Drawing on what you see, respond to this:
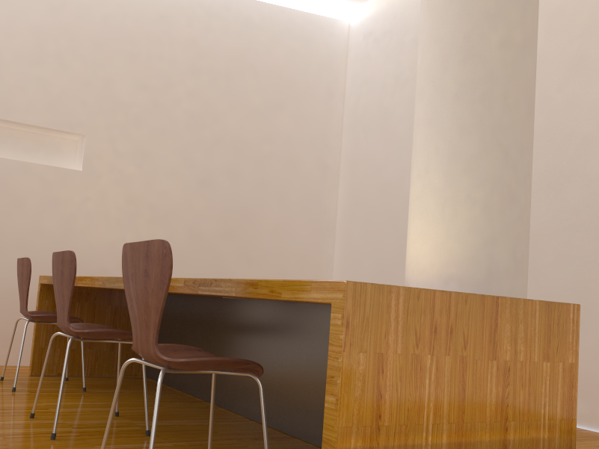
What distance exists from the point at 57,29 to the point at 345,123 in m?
2.51

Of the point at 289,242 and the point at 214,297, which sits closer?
the point at 214,297

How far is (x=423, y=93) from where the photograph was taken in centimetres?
243

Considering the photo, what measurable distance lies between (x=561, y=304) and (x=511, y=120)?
0.81m

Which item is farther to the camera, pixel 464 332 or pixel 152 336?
pixel 152 336

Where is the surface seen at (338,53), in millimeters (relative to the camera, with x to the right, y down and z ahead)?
(345, -1527, 5974)

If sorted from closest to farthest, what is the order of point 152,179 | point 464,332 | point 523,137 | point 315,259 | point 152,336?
point 464,332
point 152,336
point 523,137
point 152,179
point 315,259

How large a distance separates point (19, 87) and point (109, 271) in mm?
1409

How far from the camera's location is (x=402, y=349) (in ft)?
4.68

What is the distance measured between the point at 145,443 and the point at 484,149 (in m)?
1.60

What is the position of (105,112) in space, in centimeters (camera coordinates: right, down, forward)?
(-142, -82, 480)

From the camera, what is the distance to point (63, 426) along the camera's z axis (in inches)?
102

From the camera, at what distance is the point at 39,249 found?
4.49 meters

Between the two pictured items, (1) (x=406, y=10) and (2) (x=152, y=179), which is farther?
(1) (x=406, y=10)

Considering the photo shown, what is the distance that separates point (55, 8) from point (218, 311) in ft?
8.66

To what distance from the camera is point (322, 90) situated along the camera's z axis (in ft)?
19.2

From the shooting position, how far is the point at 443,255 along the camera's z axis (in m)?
2.26

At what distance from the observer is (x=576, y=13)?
4026 millimetres

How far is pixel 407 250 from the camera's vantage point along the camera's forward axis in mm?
2438

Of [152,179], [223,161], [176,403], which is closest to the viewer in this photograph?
[176,403]

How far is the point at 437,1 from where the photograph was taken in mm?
2428

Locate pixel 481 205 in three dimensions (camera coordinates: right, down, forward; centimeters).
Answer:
(61, -6, 224)

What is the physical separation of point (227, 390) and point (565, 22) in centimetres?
294
